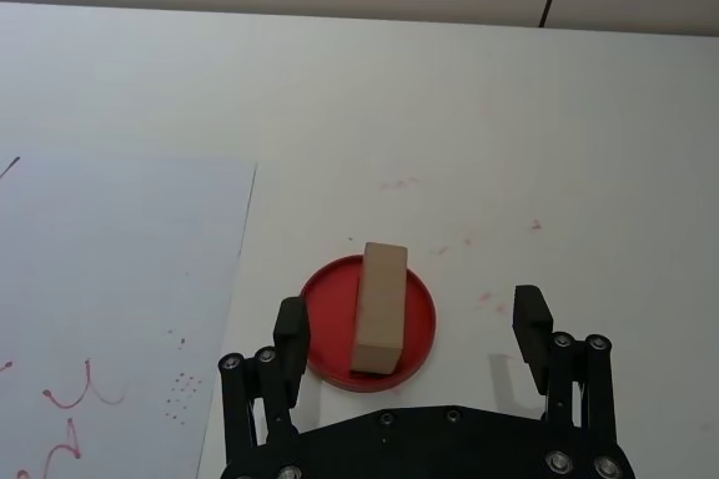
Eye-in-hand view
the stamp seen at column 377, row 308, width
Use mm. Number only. 19
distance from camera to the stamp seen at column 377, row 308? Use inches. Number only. 8
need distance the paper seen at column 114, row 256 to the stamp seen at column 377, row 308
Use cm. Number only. 14
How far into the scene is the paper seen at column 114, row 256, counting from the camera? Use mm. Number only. 239
